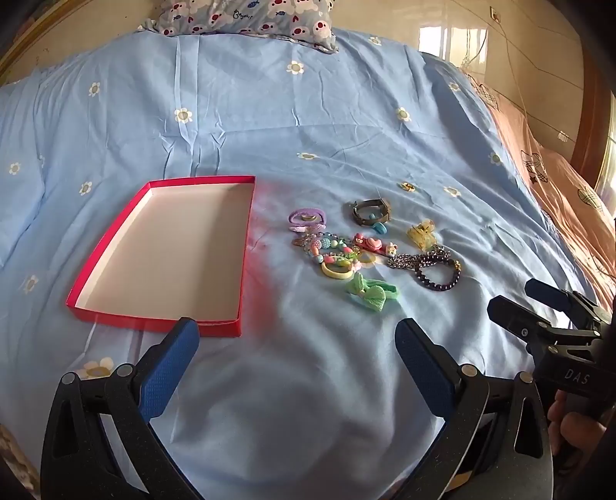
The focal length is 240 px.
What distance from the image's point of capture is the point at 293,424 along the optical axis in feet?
0.454

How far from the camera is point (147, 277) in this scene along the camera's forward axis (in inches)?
9.64

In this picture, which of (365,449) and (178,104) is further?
(178,104)

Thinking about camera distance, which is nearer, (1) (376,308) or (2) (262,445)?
(2) (262,445)

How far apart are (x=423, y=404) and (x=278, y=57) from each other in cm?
74.4

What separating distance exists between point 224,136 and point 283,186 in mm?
251

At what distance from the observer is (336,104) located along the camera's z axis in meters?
0.535

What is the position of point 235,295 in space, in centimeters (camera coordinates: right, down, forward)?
(-6.3, 4.4, 23.7)

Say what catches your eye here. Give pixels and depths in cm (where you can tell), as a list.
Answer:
- green bow tie [372, 294]
- empty red box [161, 253]: 27.5 cm

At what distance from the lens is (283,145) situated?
1.699 ft

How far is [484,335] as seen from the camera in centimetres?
17.7

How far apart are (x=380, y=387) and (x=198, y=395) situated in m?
0.145

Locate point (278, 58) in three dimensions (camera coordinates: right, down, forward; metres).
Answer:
(-0.049, -0.523, 0.479)

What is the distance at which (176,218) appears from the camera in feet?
1.090

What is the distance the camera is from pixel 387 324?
19.8cm

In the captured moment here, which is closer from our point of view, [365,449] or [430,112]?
[365,449]

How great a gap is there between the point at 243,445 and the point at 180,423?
0.053 m

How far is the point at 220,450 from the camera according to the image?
118 mm
